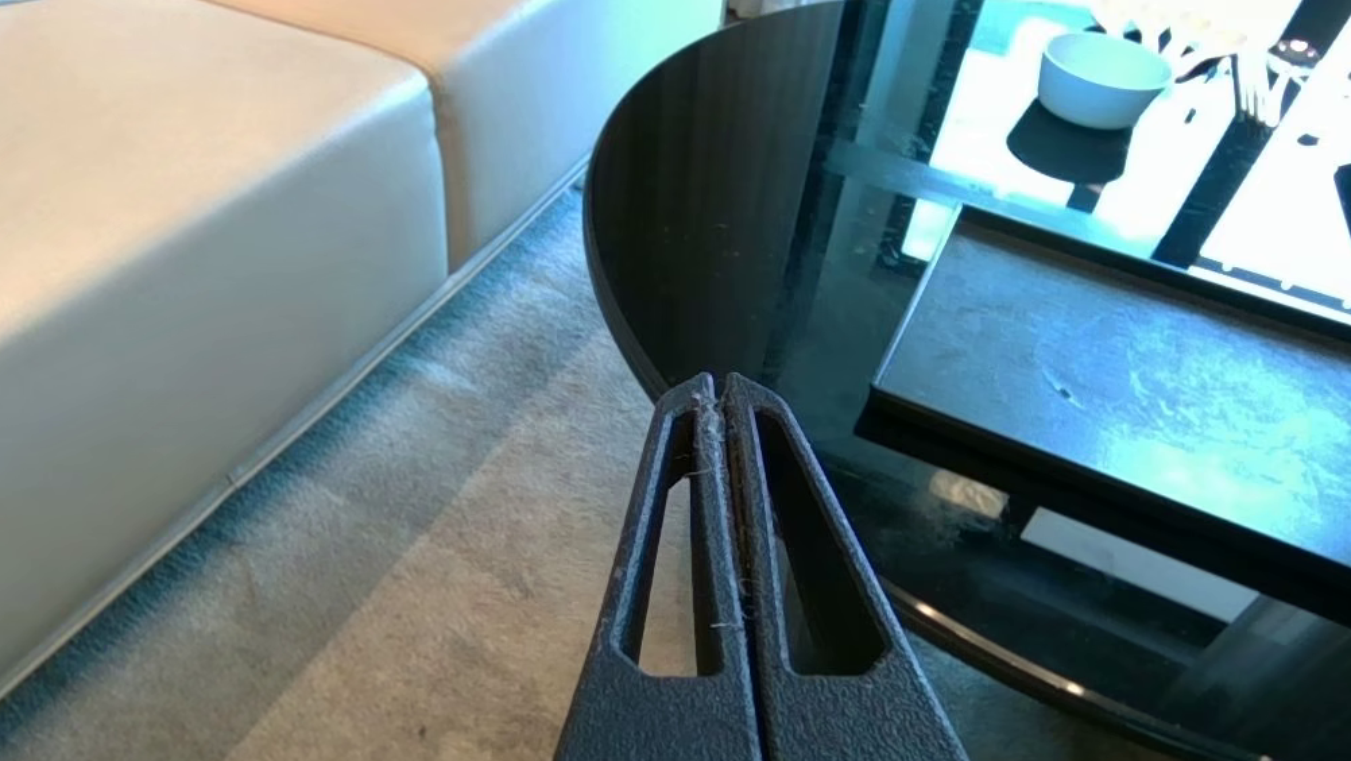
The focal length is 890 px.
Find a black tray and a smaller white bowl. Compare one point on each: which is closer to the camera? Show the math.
Black tray: pixel (1251, 435), depth ≈ 54.6 cm
Smaller white bowl: pixel (1102, 70), depth ≈ 86.5 cm
Compare the depths: 54.6 < 86.5
Answer: black tray
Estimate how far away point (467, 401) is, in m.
1.159
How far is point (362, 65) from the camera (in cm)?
89.4
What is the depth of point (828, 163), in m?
0.754
